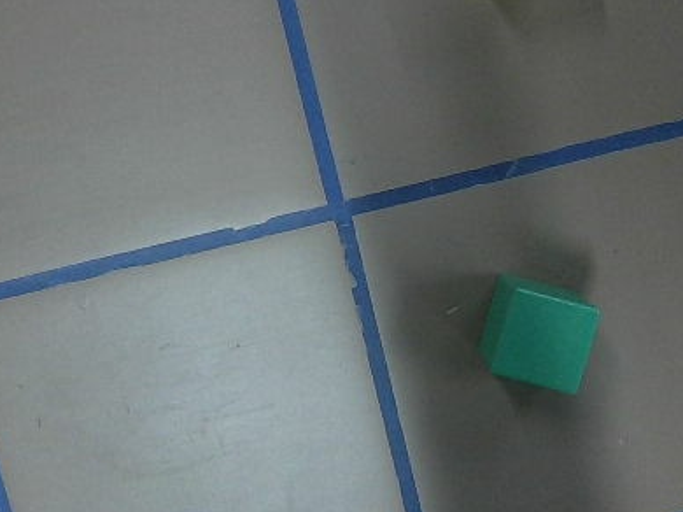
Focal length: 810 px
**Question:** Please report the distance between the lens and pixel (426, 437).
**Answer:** 495 mm

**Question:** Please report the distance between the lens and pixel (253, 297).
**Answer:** 484 mm

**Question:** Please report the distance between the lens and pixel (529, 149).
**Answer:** 469 mm

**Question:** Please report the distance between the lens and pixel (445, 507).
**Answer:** 501 mm

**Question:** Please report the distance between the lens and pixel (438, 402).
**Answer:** 492 mm

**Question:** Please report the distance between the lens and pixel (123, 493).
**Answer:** 502 mm

